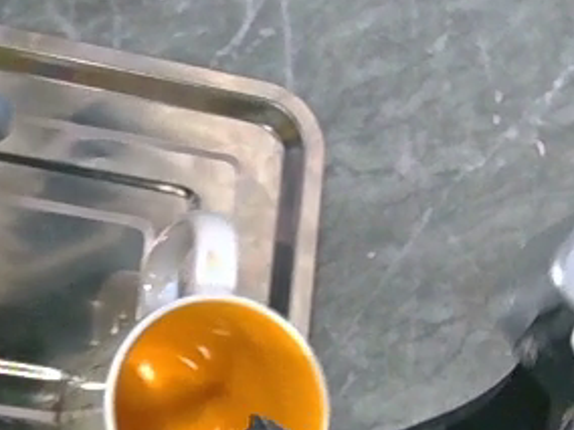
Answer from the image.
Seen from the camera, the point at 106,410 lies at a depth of 323 mm.
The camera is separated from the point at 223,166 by 481 mm.
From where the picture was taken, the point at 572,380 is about 224 mm away.
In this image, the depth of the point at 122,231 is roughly 450 mm.
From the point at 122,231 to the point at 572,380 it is 274 mm.
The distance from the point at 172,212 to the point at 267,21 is 127 mm.
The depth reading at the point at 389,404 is 484 mm.
